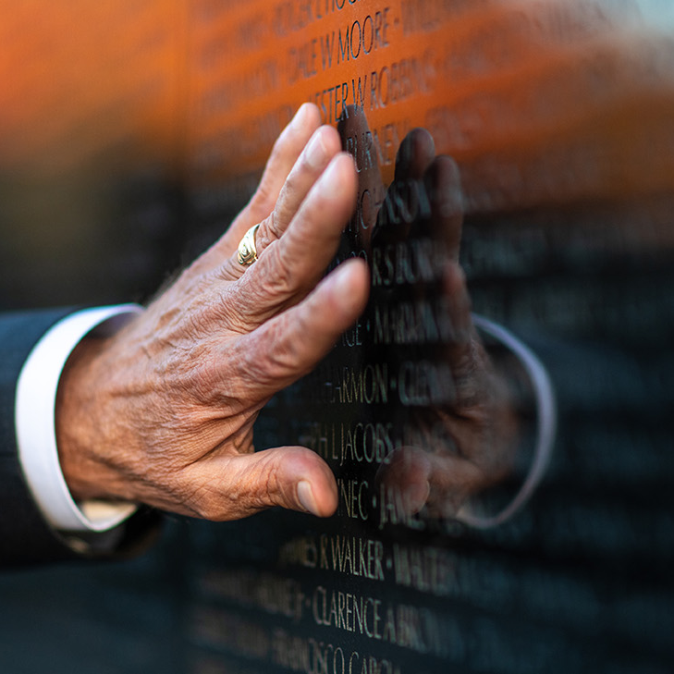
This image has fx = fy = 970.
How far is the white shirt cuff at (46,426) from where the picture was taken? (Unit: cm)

40.0

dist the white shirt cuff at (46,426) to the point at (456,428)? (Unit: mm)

177

